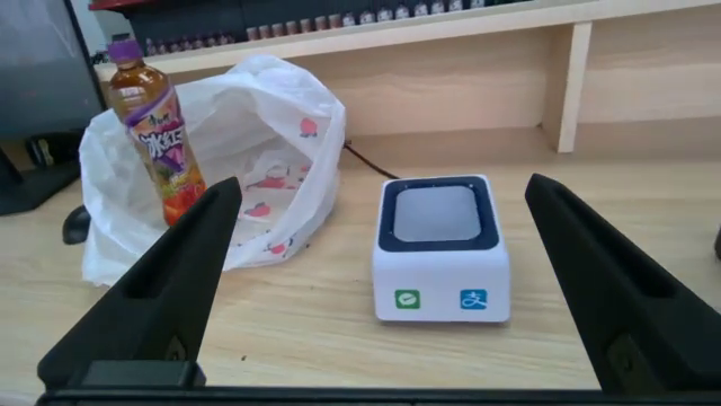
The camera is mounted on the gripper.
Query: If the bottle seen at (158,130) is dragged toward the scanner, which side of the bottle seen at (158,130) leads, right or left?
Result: right
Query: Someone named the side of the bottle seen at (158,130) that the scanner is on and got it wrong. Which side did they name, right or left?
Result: left
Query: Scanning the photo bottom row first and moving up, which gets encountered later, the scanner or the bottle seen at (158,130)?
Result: the bottle
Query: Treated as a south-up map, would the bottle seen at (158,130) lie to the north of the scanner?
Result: no
